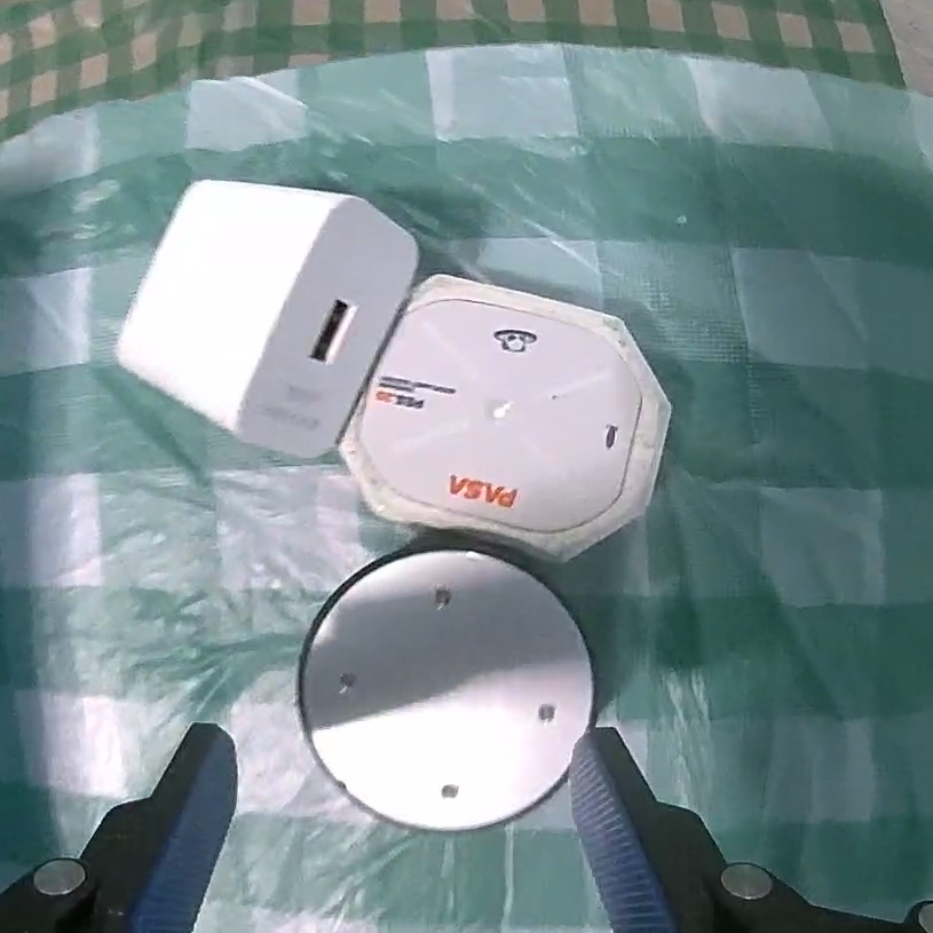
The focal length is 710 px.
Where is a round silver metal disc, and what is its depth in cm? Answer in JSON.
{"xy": [445, 684], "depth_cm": 13.6}
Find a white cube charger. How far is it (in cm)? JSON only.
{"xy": [268, 301], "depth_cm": 11.6}
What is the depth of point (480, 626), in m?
0.13
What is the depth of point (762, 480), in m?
0.15
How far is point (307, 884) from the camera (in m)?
0.17
